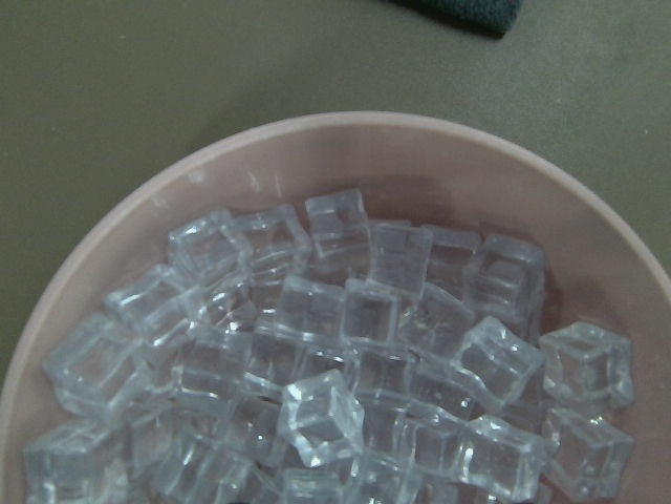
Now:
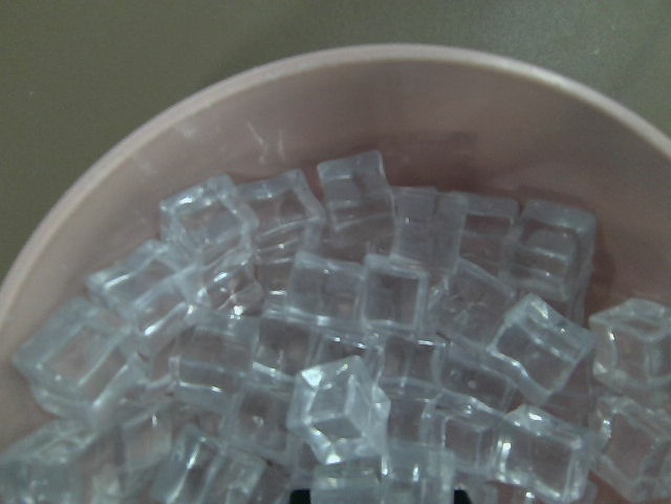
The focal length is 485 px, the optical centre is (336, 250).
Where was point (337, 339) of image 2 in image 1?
[319, 353]
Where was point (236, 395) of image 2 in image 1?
[230, 401]
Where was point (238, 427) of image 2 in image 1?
[231, 430]
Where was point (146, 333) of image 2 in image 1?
[154, 344]
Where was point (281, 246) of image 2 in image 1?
[273, 270]
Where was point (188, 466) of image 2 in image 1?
[184, 463]
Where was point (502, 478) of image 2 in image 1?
[465, 480]
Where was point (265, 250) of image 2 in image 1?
[259, 274]
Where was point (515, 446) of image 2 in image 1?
[477, 452]
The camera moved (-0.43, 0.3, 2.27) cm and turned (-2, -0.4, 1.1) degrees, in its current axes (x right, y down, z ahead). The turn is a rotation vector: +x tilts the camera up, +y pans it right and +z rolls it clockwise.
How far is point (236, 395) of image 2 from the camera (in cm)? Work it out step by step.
In image 1: (230, 401)
Lens distortion: small
Without the rotation = (230, 401) rotated by (2, 0.4, -1.1) degrees = (237, 384)
Parallax in y = 384 - 395 = -11 px
Pixels from centre = 384 - 250 = 134 px
Depth = (focal length · move down - pixels from centre · move ahead) / parallax = (485 · 0.3 - 134 · 2.27) / (-11) = (145.5 - 304.18) / (-11) = -158.68 / (-11) = 14.4 cm
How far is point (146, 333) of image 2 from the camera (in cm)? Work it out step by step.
In image 1: (154, 344)
Lens distortion: small
Without the rotation = (154, 344) rotated by (2, 0.4, -1.1) degrees = (161, 330)
Parallax in x = 161 - 146 = 15 px
Pixels from centre = 161 - 336 = -175 px
Depth = (focal length · move right - pixels from centre · move ahead) / parallax = (485 · (-0.43) - (-175) · 2.27) / 15 = (-208.55 - (-397.25)) / 15 = 188.7 / 15 = 12.6 cm
